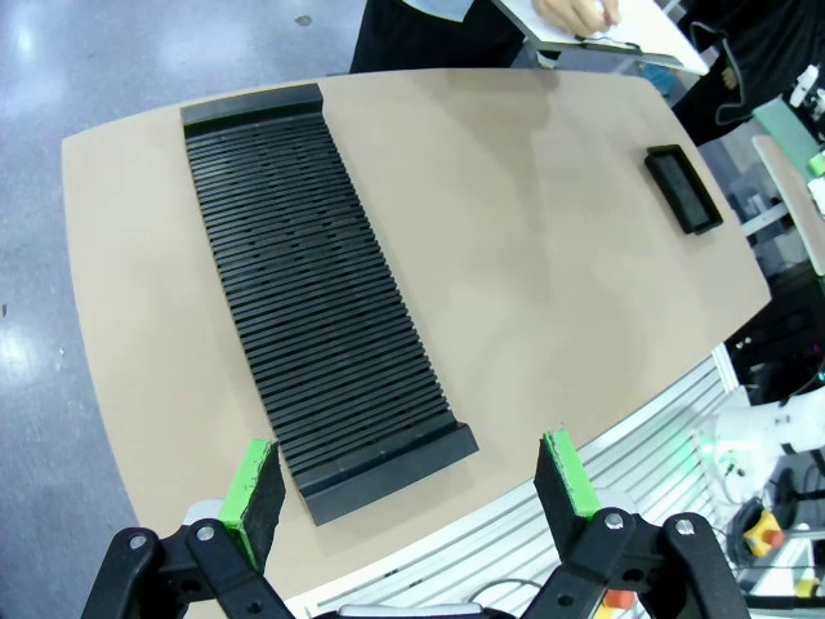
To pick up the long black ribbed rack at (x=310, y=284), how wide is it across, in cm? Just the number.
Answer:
17.8
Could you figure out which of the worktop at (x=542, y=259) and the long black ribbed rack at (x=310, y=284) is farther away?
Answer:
worktop
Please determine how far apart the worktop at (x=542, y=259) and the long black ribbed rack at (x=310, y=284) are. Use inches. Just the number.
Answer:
12.7
